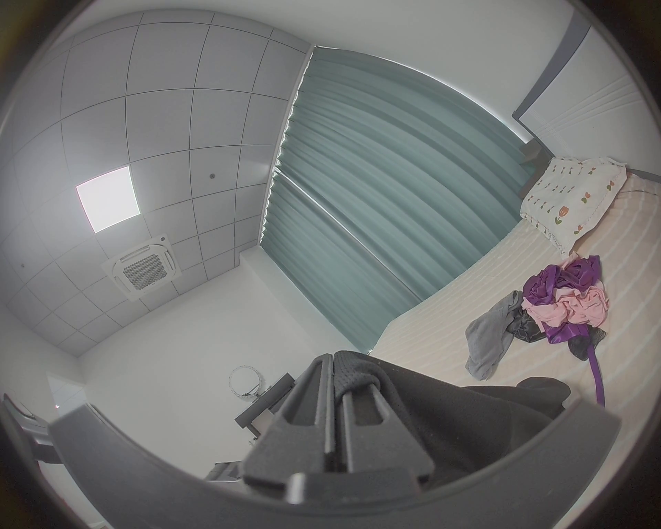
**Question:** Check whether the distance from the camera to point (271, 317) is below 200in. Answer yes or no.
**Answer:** Yes

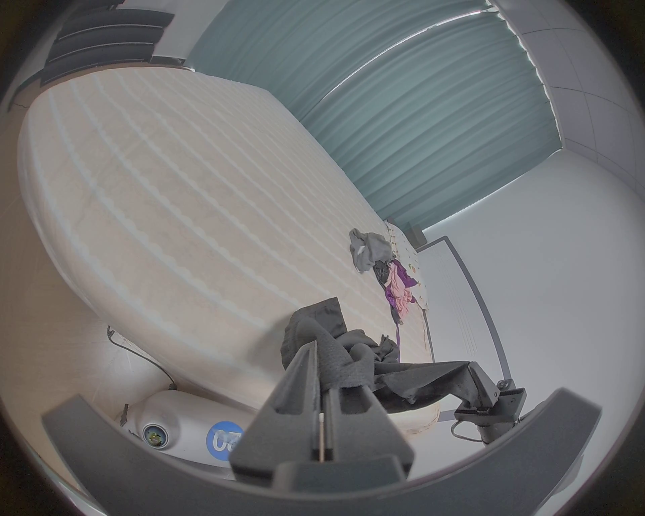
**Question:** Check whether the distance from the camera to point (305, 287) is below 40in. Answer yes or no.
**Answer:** Yes

